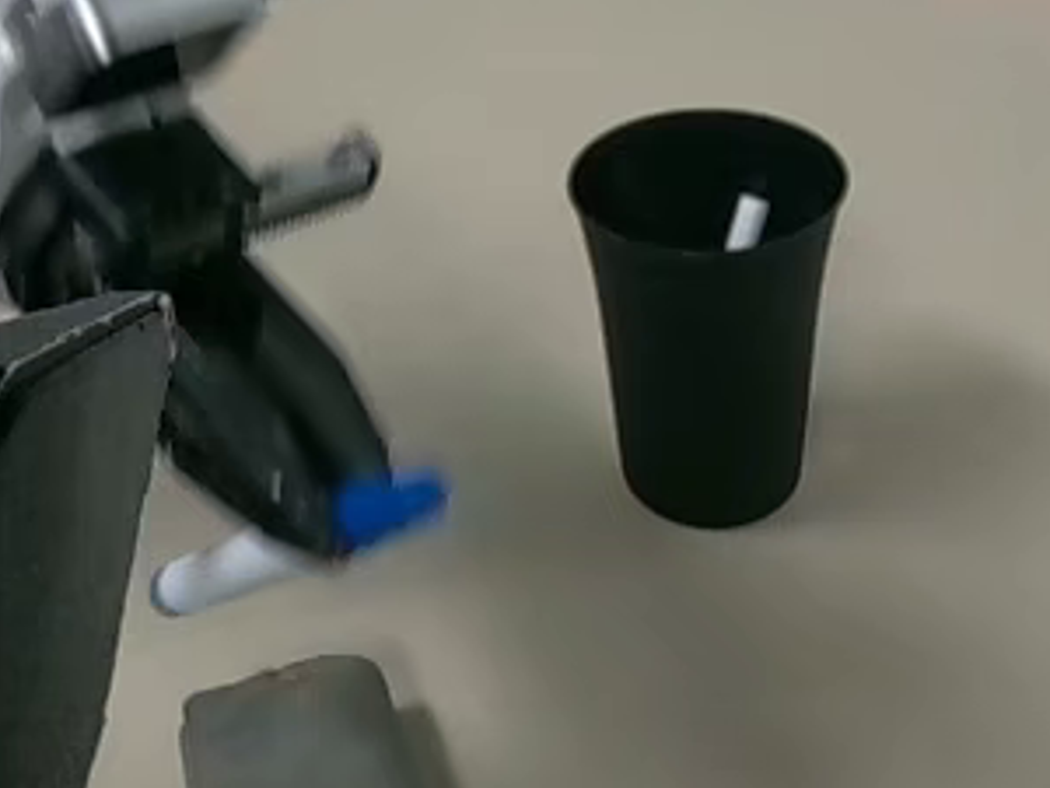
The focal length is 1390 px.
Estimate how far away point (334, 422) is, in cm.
27.7
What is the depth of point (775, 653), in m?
0.387
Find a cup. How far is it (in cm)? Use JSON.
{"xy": [708, 323], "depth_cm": 38.4}
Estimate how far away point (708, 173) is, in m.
0.433
